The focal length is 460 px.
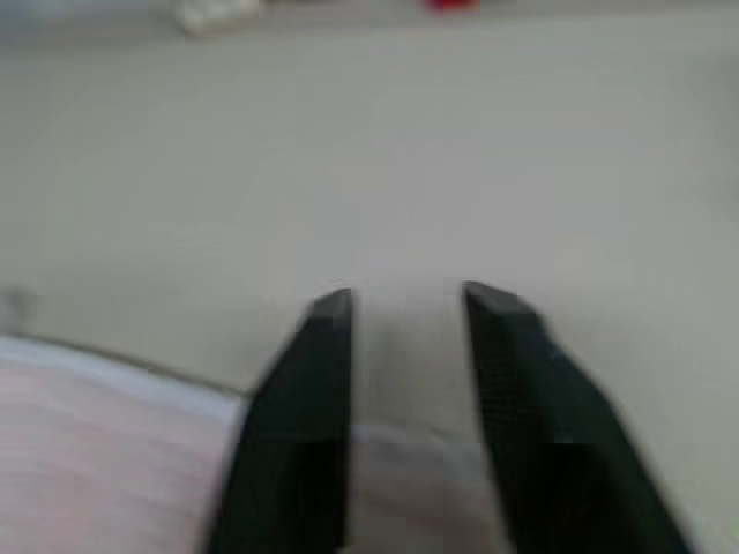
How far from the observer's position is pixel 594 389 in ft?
0.216

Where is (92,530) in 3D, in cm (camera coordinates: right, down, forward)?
(-6.2, 5.8, 10.3)

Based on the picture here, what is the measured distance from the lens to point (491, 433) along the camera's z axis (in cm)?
7.9

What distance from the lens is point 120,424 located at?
121 mm

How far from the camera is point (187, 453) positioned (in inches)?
4.50

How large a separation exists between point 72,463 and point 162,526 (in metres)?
0.033

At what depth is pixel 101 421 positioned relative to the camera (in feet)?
0.402

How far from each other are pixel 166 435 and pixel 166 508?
19 millimetres

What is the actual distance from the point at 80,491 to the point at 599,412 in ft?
0.383

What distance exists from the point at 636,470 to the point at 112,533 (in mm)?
107

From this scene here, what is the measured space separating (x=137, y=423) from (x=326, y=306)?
0.236 ft

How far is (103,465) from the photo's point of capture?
0.372ft

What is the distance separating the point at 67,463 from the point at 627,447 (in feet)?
0.414

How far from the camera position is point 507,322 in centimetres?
7.5

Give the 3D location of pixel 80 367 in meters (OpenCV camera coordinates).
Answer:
(-0.088, 0.028, 0.139)

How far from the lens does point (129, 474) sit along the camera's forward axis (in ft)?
0.365

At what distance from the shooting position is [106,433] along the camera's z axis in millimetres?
120

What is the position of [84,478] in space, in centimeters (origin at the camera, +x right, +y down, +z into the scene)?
(-6.9, 5.0, 11.2)
